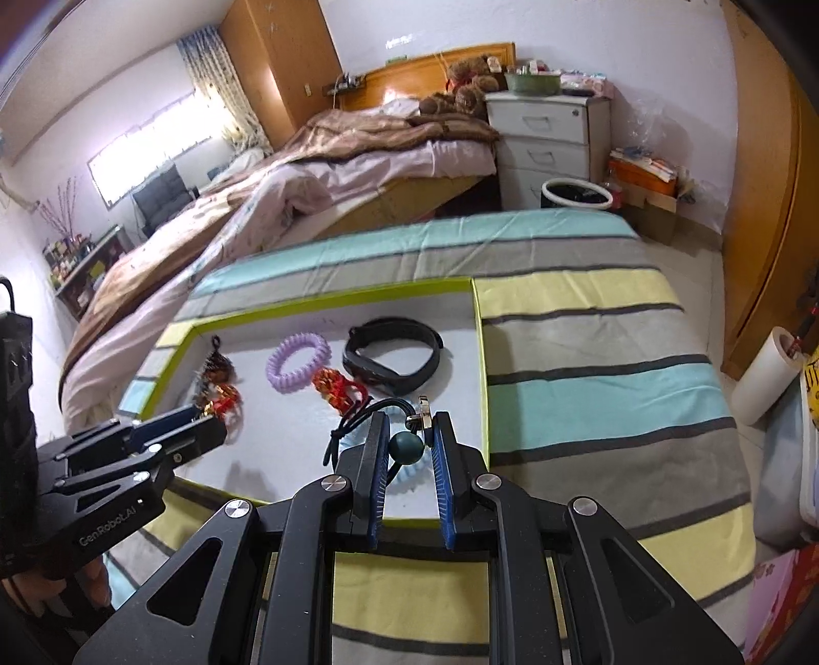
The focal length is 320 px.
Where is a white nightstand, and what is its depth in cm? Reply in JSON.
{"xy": [561, 135], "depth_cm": 80.2}
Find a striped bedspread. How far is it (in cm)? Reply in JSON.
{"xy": [607, 405], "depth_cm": 15.1}
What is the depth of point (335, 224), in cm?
79.2
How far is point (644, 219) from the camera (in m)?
0.940
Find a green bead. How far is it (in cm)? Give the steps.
Position in the image: (405, 448)
Edge pixels: (398, 462), (413, 433)
Span in pixels = √((413 − 398)² + (462 − 433)²) = 33 px
True span ≈ 1.3 cm
Distance from the camera = focal length × true span ÷ span in pixels = 320 × 1.3 ÷ 33 = 12.6 cm
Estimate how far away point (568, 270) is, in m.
0.231
